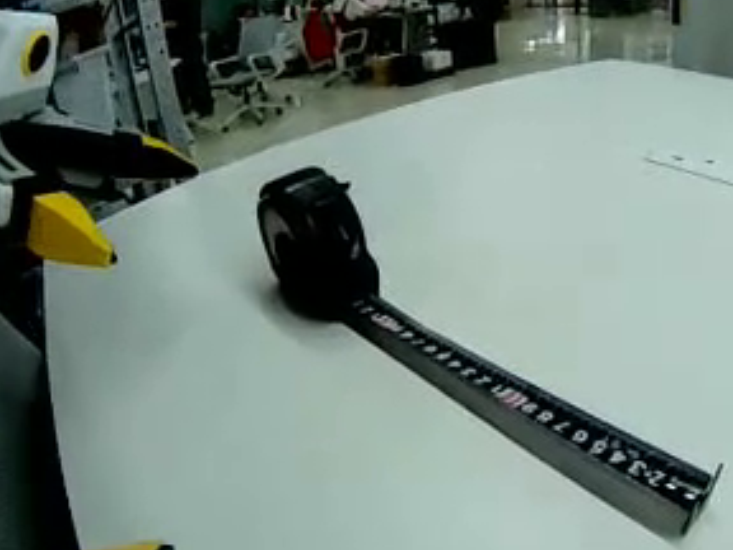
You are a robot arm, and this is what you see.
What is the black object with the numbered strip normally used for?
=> It is a tape measure, normally used for measuring lengths.
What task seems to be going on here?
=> A robot handling a tape measure
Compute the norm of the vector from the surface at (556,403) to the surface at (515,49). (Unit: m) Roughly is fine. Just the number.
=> 5.2
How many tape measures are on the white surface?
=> There is one tape measure.
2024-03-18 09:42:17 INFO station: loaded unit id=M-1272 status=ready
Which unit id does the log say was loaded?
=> M-1272
